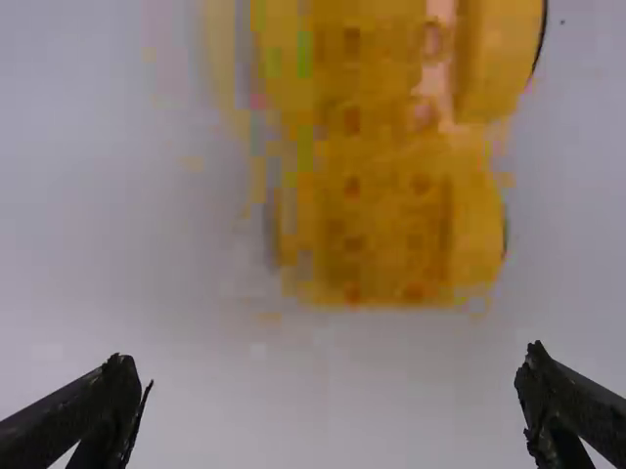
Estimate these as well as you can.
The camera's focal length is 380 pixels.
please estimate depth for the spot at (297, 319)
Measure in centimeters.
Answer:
14 centimeters
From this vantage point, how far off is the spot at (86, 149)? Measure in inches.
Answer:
4 inches
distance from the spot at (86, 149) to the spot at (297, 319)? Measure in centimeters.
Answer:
9 centimeters
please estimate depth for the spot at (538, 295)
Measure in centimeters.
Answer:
13 centimeters
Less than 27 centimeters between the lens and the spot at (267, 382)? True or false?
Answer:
true
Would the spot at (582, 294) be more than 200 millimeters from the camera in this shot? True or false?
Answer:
false
